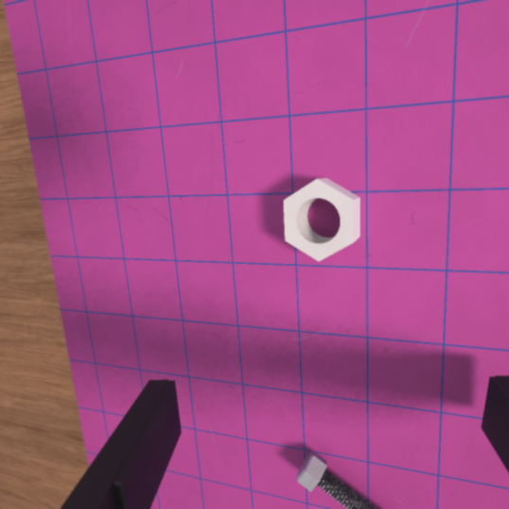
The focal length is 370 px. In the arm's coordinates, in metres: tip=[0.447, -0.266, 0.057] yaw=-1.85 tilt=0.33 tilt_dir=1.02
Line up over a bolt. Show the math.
Bolt: at (329, 483)
Where the gripper would land: (349, 364)
Gap right in the picture ≈ -0.007 m
Gap up in the picture ≈ -0.053 m
Picture right, in the arm's axes = (cos(yaw), sin(yaw)) = (cos(-1.85), sin(-1.85)) = (-0.276, -0.961)
Picture up, in the arm's axes = (-sin(yaw), cos(yaw)) = (0.961, -0.276)
Move = gap right · picture right + gap up · picture up = -0.007 · (-0.276, -0.961) + (-0.053) · (0.961, -0.276) = (-0.049, 0.021) m
New position = tip + move = (0.447, -0.266) + (-0.049, 0.021) = (0.398, -0.245) m
Length of the move = √((-0.049)² + 0.021²) = 0.053 m
Lined up before the move (within 0.02 m)? 0.053 ≥ 0.02, so no
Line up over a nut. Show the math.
Nut: at (302, 226)
Where the gripper would land: (349, 364)
Gap right in the picture ≈ -0.018 m
Gap up in the picture ≈ 0.058 m
Picture right, in the arm's axes = (cos(yaw), sin(yaw)) = (cos(-1.85), sin(-1.85)) = (-0.276, -0.961)
Picture up, in the arm's axes = (-sin(yaw), cos(yaw)) = (0.961, -0.276)
Move = gap right · picture right + gap up · picture up = -0.018 · (-0.276, -0.961) + 0.058 · (0.961, -0.276) = (0.061, 0.001) m
New position = tip + move = (0.447, -0.266) + (0.061, 0.001) = (0.508, -0.265) m
Length of the move = √(0.061² + 0.001²) = 0.061 m
Lined up before the move (within 0.02 m)? 0.061 ≥ 0.02, so no
